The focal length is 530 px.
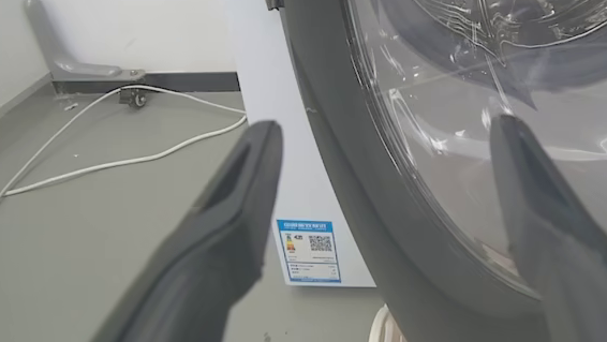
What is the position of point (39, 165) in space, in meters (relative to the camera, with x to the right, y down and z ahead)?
(-0.516, -0.016, 1.161)

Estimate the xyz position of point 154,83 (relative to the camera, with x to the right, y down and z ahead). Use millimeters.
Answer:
(-345, -210, 1312)

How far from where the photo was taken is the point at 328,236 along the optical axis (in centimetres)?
66.5

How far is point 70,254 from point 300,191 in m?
0.479

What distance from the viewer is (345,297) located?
2.431 ft

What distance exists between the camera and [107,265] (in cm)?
89.5

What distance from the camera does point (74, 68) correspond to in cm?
131.3

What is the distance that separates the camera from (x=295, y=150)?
58.5cm

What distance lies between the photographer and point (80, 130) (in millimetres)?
1250

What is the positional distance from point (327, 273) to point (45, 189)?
639 millimetres

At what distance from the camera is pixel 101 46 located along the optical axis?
1291mm

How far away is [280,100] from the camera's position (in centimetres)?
55.7

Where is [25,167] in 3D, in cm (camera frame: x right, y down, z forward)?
(-53.8, -1.2, 115.5)

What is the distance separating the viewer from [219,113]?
4.002 ft
